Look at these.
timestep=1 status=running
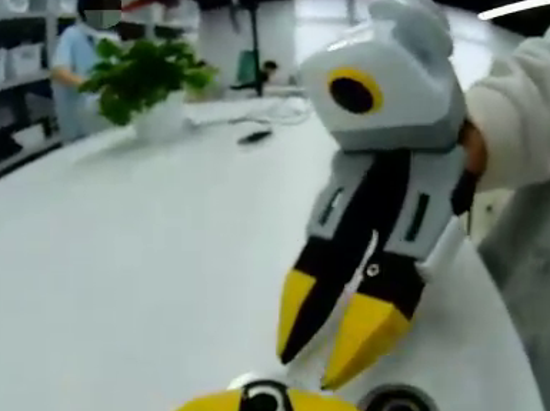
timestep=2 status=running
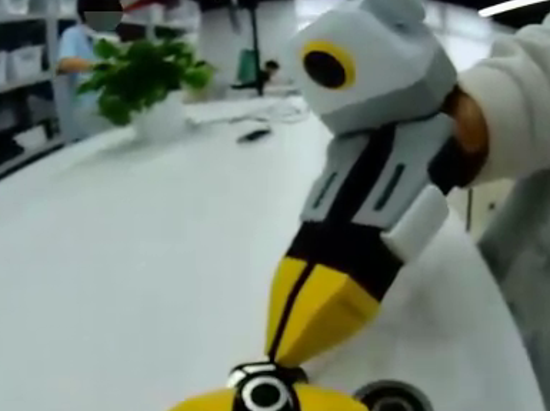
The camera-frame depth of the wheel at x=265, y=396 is 11.1 cm.
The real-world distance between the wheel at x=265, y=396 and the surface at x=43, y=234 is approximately 35.3 cm.
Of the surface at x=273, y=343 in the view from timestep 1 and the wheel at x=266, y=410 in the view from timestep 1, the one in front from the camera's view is the wheel at x=266, y=410 in the view from timestep 1.
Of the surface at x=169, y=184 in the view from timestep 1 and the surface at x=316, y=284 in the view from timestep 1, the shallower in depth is the surface at x=316, y=284 in the view from timestep 1.
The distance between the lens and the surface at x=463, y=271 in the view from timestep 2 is 20.8 cm.
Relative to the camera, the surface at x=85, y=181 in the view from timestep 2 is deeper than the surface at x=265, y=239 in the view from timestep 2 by 22.4 cm.
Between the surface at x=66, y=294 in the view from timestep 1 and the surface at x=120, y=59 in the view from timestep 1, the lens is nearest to the surface at x=66, y=294 in the view from timestep 1.
